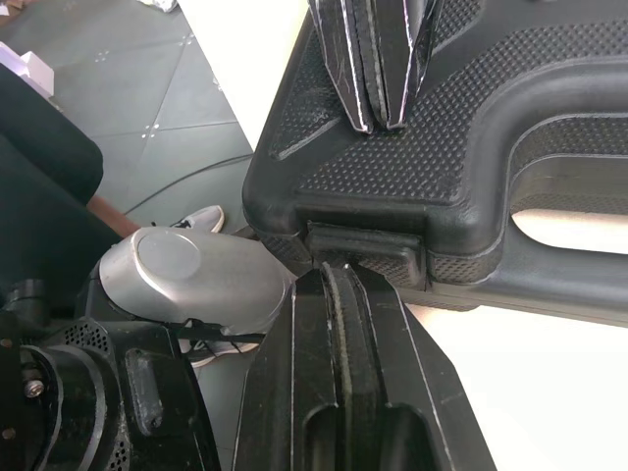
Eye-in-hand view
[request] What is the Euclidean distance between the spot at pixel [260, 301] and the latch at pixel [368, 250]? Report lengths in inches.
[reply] 11.9in.
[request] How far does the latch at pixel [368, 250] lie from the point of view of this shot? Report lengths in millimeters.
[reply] 98mm.
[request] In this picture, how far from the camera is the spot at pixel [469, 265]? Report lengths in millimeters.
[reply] 91mm.
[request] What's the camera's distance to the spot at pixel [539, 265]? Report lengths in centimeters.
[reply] 9.6cm.
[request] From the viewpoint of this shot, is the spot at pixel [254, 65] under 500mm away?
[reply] Yes.
